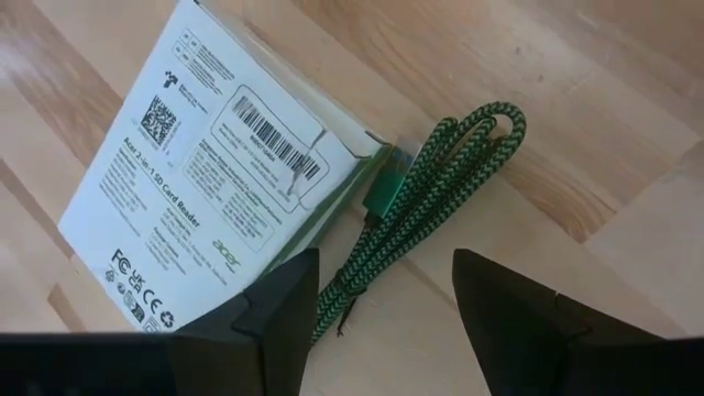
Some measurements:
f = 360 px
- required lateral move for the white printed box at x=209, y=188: left
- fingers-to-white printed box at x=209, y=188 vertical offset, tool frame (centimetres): up: 1.7
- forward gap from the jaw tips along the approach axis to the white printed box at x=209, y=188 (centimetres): 2.0
